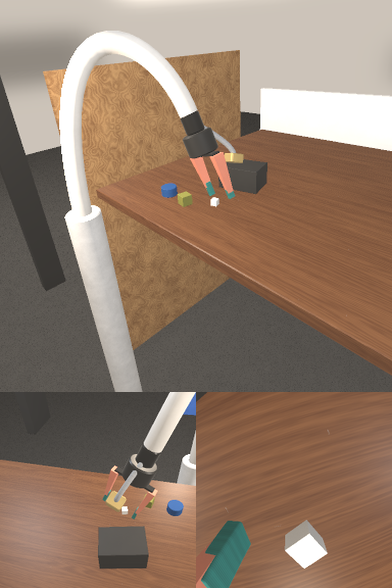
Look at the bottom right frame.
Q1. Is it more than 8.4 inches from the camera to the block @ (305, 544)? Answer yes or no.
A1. no

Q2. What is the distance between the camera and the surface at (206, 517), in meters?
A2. 0.112 meters

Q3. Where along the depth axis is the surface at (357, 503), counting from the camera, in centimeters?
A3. 11.0 centimeters

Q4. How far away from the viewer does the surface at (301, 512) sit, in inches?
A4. 4.4 inches

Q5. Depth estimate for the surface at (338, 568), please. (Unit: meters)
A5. 0.124 meters

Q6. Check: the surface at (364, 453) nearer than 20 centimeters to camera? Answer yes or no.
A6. yes

